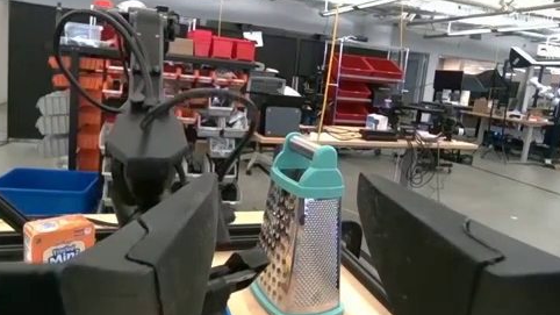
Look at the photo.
Reading the image from its left edge, does the teal handle come later than the orange packet at 60,236? yes
Which direction should a lid resting on the teal handle be shifted in the image to cover the orange packet at 60,236 instead, left or right? left
Were the photo printed and hung upside down on a wall, which of the orange packet at 60,236 or the teal handle would be seen nearer the ceiling? the orange packet
